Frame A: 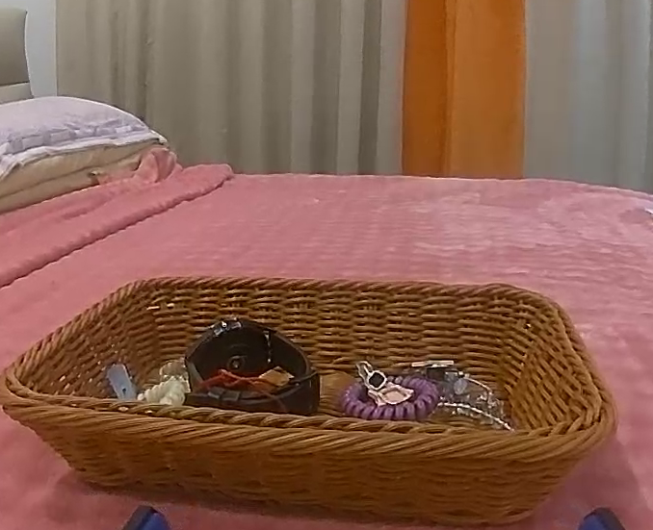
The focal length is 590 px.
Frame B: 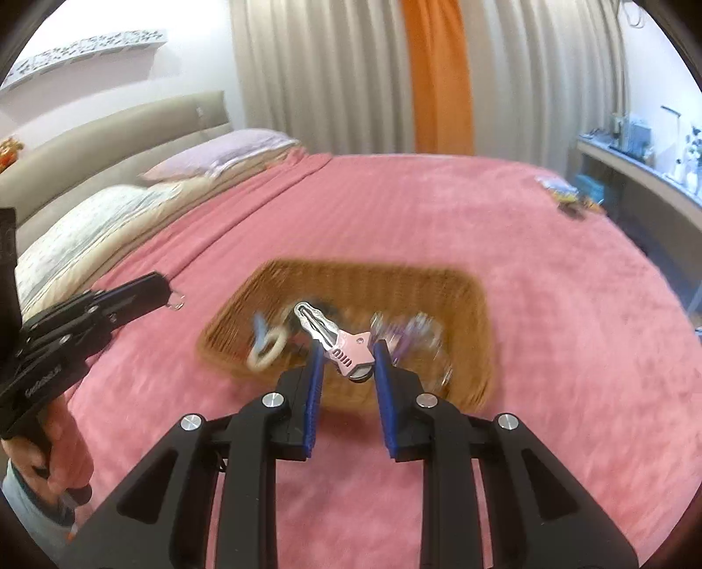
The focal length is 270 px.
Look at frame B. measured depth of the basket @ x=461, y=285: 11.6 inches
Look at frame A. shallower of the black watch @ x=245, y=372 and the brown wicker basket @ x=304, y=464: The brown wicker basket
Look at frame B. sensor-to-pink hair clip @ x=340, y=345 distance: 4.9 inches
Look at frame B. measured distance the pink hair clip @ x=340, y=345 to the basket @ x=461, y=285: 8.6 inches
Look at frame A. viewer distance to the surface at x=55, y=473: 11.2 inches
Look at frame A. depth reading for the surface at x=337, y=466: 8.9 inches
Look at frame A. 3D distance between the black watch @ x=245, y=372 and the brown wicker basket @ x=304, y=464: 3.7 inches
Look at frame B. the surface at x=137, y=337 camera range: 14.0 inches
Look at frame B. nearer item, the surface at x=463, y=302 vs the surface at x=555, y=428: The surface at x=555, y=428
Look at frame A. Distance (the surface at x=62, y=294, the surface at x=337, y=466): 18.4 inches
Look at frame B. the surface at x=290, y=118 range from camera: 72.5 inches
